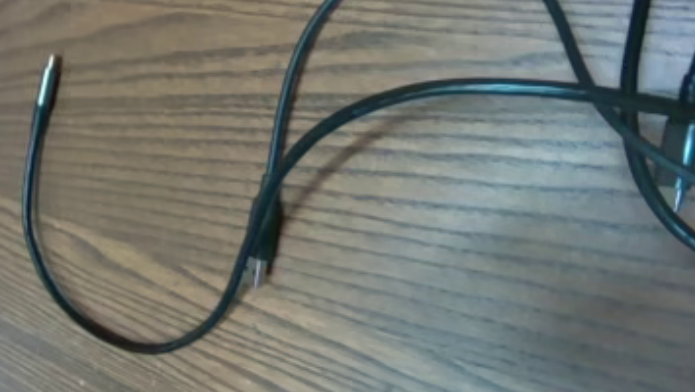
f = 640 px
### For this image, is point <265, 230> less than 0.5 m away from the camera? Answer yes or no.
yes

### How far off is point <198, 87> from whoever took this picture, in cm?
about 29.8 cm

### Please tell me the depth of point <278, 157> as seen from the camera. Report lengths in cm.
about 27.7 cm

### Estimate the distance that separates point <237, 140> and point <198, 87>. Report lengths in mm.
about 34 mm

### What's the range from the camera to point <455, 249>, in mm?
about 248 mm

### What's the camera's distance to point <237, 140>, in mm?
about 289 mm

